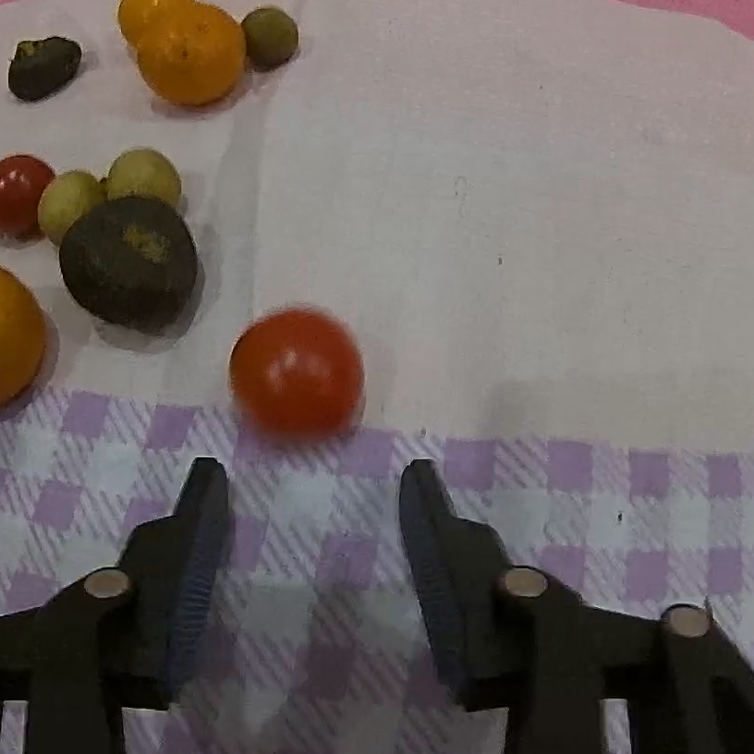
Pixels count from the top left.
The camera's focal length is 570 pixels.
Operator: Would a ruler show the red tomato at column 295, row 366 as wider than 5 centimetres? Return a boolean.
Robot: false
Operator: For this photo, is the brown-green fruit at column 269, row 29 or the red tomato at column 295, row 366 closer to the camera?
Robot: The red tomato.
